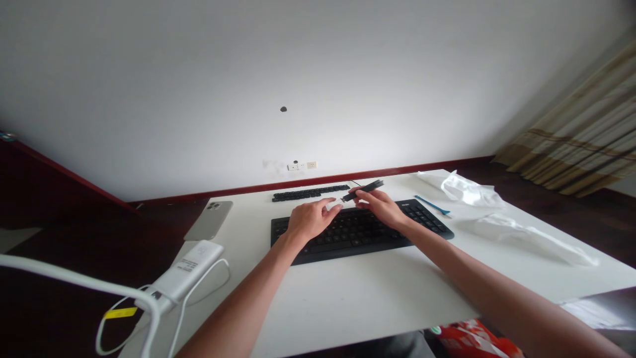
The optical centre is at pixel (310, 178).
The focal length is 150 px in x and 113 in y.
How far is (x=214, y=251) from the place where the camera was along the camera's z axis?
0.35 m

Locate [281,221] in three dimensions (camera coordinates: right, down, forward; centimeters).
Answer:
(-7.8, 15.7, 41.9)

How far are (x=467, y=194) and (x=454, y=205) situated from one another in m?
0.08

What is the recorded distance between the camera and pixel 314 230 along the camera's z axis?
0.32 metres

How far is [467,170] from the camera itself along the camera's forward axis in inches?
72.23

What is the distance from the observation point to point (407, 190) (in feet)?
1.70

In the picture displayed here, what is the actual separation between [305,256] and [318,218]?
0.367ft

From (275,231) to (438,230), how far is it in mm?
395

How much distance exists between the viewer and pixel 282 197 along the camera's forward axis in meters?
0.52

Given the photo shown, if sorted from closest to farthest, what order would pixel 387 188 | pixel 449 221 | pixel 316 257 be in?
1. pixel 316 257
2. pixel 449 221
3. pixel 387 188

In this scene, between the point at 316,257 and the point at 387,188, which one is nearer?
the point at 316,257

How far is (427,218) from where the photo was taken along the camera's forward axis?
1.291 feet

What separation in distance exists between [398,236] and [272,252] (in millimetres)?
284

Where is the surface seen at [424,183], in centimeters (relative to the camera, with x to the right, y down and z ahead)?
(40.0, 2.2, 53.7)

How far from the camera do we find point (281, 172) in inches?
56.89

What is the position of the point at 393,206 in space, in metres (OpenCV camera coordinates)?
(0.175, 0.078, 0.322)

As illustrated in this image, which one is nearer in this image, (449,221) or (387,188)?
(449,221)

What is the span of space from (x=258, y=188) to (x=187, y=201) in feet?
2.67

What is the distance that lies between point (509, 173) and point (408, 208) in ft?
6.83

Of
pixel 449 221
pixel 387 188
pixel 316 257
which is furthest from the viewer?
pixel 387 188

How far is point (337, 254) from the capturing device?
334 mm

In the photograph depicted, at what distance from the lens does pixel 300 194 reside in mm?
525
